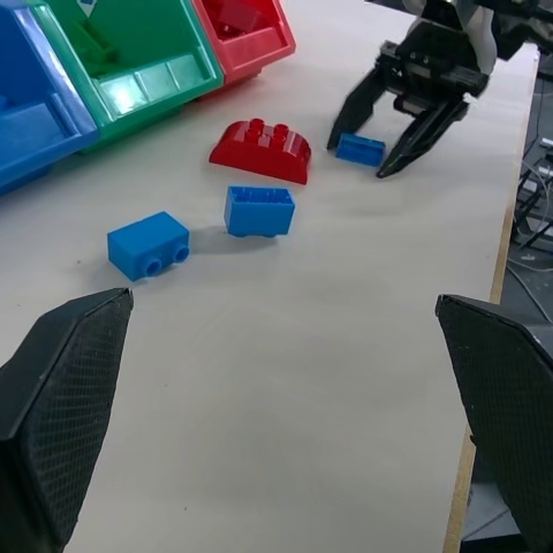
How far does the camera sit from the red block at <278, 152>?
(A) 26.9 cm (B) 45.1 cm (C) 127.2 cm (D) 75.8 cm
-> A
The red block at <278, 152>: how long?
(A) 5.4 cm (B) 11.1 cm
-> A
